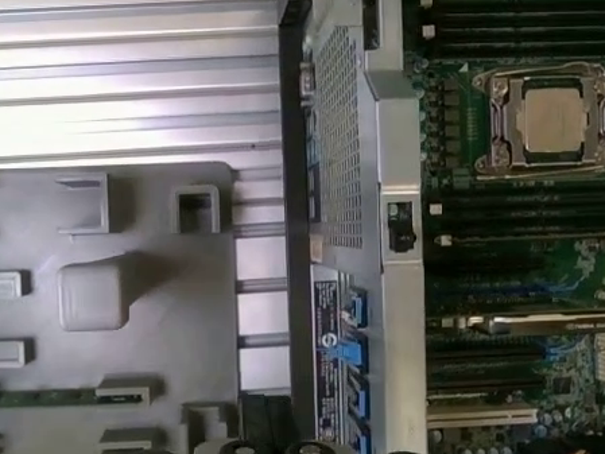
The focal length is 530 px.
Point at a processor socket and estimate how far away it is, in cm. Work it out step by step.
Location: (547, 111)
Edge pixels: (539, 67), (548, 175)
Apparent size = √((548 - 539)² + (175 - 67)²) = 108 px
Physical size ≈ 7.3 cm
Distance = focal length · physical size / apparent size = 530 · 7.3 / 108 = 35.8 cm
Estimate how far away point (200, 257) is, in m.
0.372
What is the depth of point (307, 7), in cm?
32.5
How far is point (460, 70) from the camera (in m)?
0.357
